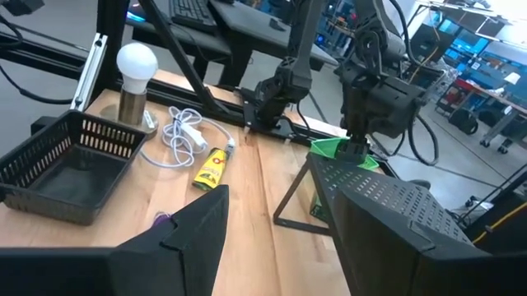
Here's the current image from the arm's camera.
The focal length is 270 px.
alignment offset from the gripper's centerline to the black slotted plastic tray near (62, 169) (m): 0.281 to the left, then 0.096 down
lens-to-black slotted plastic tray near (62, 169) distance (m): 0.359
